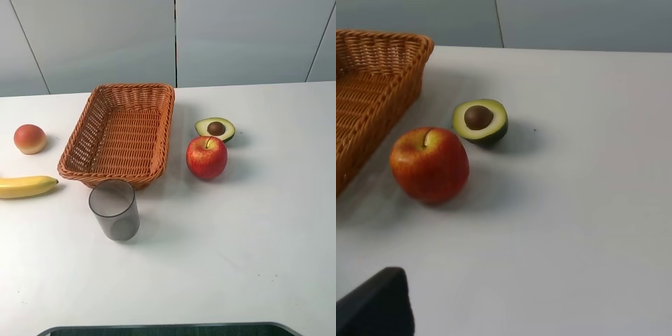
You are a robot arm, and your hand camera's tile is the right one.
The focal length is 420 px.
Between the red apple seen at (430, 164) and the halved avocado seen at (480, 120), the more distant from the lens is the halved avocado.
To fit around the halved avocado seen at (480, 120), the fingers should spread 6.9cm.
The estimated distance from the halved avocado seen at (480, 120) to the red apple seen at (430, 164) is 9.6cm.
